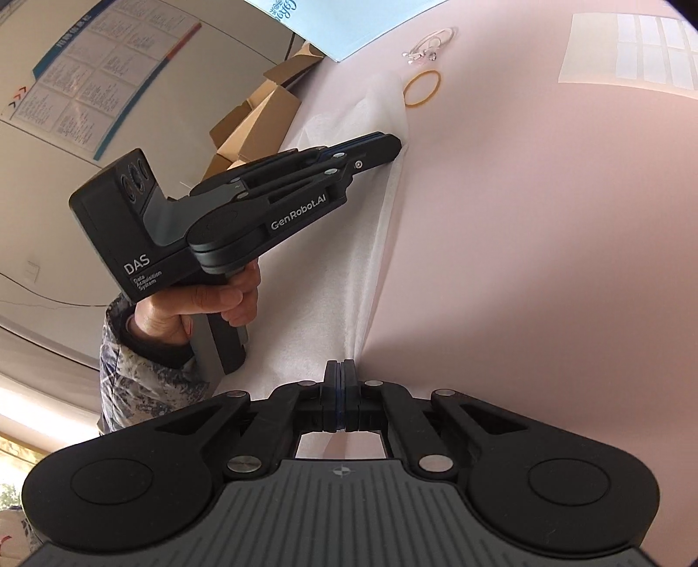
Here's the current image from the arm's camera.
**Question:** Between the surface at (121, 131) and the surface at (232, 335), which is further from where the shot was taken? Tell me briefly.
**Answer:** The surface at (121, 131) is more distant.

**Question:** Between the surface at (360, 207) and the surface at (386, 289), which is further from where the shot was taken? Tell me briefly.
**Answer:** The surface at (360, 207) is more distant.

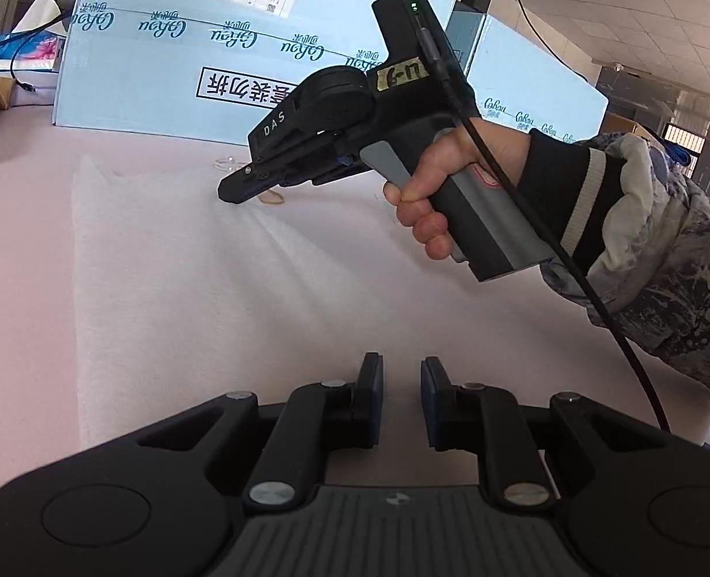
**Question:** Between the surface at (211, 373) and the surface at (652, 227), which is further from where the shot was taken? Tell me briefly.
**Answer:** The surface at (652, 227) is more distant.

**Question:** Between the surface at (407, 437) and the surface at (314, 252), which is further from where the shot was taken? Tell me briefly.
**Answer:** The surface at (314, 252) is more distant.

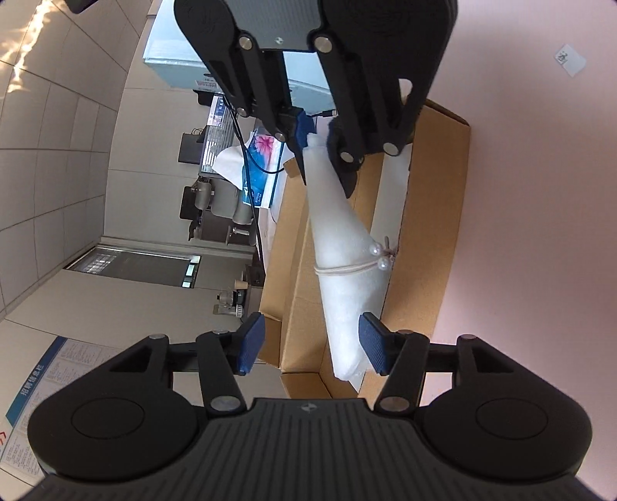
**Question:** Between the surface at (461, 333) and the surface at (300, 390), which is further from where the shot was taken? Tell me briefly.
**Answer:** The surface at (300, 390) is more distant.

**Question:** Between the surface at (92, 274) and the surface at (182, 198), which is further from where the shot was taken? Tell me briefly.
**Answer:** The surface at (182, 198) is more distant.

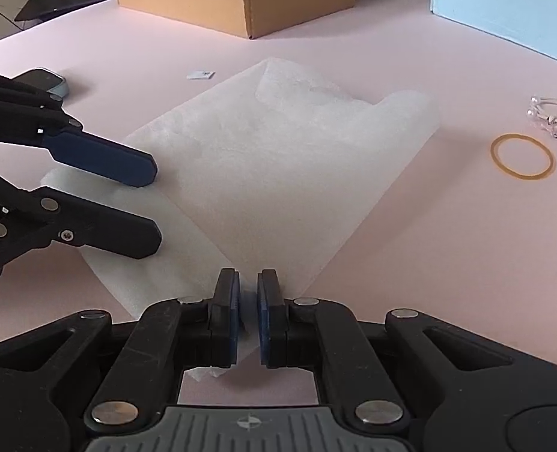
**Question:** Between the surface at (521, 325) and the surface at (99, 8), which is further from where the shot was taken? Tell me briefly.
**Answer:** The surface at (99, 8) is more distant.

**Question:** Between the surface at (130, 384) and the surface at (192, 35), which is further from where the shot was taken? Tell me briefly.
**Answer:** The surface at (192, 35) is more distant.

